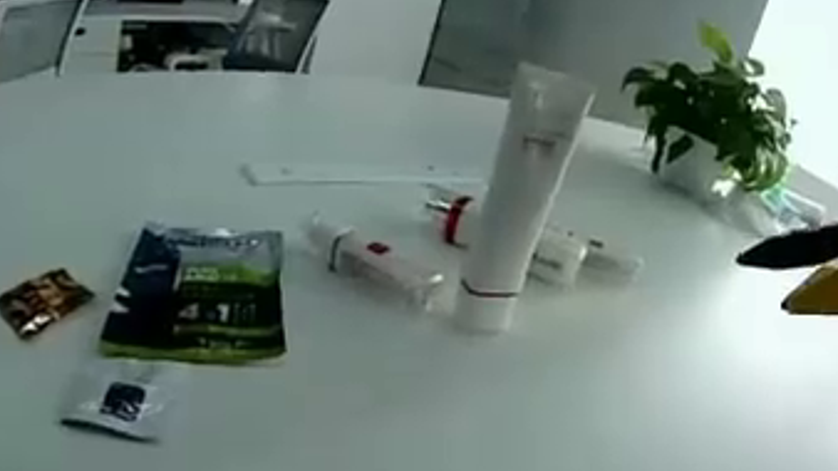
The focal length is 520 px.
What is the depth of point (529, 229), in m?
0.34
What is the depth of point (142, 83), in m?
0.71
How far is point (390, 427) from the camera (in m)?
0.28
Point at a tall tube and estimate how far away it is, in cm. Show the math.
Pixel: (514, 206)
Edge pixels: (483, 193), (548, 212)
Span in pixels = √((548 − 483)² + (212 − 193)²) = 68 px
Actual span ≈ 4.3 cm
Distance = focal length × actual span ÷ span in pixels = 520 × 4.3 ÷ 68 = 32.9 cm
